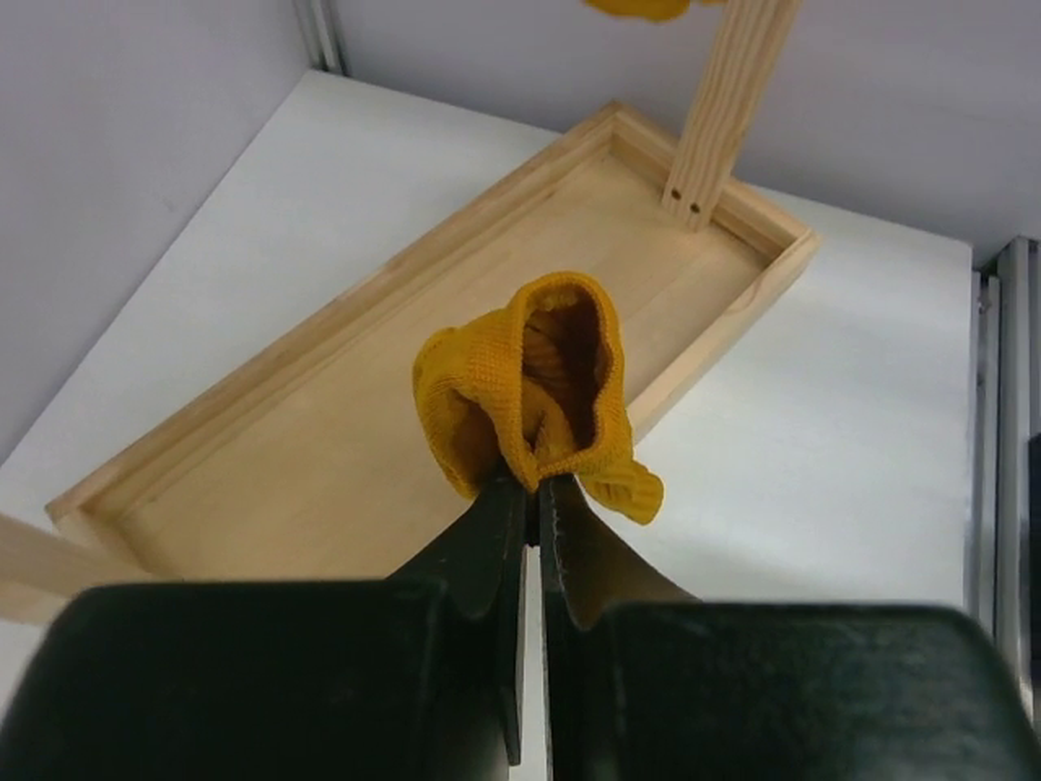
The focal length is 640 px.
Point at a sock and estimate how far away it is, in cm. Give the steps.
Pixel: (537, 399)
Edges: (428, 444), (621, 392)
Span in pixels = sqrt((621 - 428)**2 + (444 - 392)**2) = 200 px
Physical span ~ 4.6 cm
Depth = focal length * physical span / span in pixels = 640 * 4.6 / 200 = 14.7 cm
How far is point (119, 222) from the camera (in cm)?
51.1
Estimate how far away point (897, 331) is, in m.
0.561
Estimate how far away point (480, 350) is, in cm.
13.0
